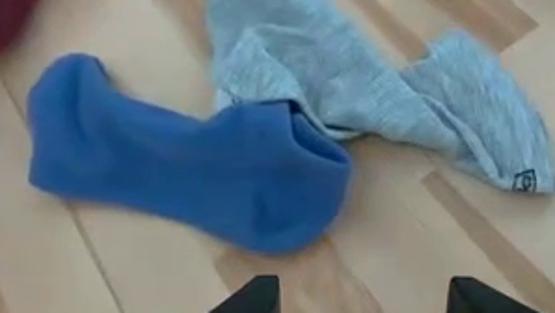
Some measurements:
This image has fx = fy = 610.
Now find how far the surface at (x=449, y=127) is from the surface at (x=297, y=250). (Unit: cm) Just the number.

8.0

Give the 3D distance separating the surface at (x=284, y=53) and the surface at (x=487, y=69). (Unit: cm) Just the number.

8.8

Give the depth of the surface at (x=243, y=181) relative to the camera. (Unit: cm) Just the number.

24.3

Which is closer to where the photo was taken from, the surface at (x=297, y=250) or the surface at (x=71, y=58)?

surface at (x=297, y=250)

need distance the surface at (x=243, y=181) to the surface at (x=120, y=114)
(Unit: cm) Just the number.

6.5

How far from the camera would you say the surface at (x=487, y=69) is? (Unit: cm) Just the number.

24.7

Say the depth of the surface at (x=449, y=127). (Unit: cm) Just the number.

24.1

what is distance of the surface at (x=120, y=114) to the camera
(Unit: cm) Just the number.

26.6

